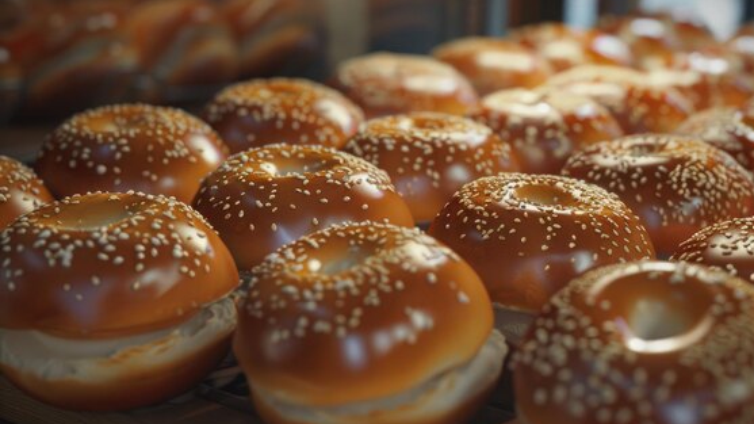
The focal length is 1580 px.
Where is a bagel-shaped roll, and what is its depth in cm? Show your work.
Pixel: (367, 342)
Edge pixels: (234, 344), (502, 339)
Size in pixels = sqrt((502 - 234)**2 + (344 - 339)**2) = 268 px
Actual size ~ 10.3 cm
Distance = focal length * actual size / size in pixels = 1580 * 10.3 / 268 = 60.7 cm
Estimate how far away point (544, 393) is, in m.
0.567
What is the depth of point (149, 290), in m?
0.649
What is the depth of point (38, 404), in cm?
68.2
